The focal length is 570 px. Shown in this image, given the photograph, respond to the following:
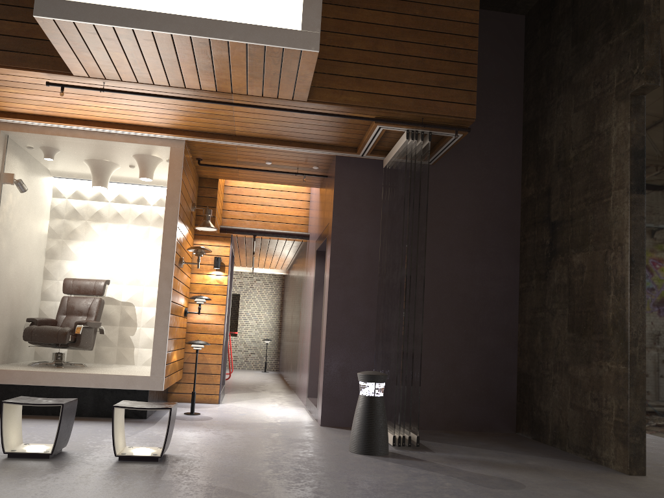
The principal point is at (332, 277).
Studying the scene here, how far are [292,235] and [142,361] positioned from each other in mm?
3021

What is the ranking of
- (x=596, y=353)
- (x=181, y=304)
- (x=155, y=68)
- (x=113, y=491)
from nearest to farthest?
(x=113, y=491) → (x=155, y=68) → (x=596, y=353) → (x=181, y=304)

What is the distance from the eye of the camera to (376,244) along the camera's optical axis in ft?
21.6

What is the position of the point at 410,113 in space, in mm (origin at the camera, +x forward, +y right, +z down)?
(5305, 722, -1520)

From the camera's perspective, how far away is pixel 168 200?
6148 mm

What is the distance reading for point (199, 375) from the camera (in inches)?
303

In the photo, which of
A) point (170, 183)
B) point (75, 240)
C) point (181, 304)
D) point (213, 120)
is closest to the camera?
point (213, 120)

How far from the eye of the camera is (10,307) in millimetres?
6539

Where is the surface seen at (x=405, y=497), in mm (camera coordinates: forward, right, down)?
(3604, 462, 1376)

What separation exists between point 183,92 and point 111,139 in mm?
1453

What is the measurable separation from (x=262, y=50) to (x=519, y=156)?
3842 millimetres

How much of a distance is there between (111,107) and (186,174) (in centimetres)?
123

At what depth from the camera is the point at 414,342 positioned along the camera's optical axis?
5.32 meters

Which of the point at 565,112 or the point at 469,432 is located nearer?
the point at 565,112

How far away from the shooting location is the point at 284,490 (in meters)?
3.60

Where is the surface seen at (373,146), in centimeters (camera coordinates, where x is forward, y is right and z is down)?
(608, 44, -139)

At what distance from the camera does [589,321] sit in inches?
209

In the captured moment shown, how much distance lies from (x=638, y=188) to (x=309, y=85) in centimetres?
292

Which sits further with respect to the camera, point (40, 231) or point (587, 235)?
point (40, 231)

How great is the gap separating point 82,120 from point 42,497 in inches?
161

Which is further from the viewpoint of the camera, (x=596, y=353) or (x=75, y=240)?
(x=75, y=240)

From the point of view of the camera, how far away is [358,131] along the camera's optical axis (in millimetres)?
5824

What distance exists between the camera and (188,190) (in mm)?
6869
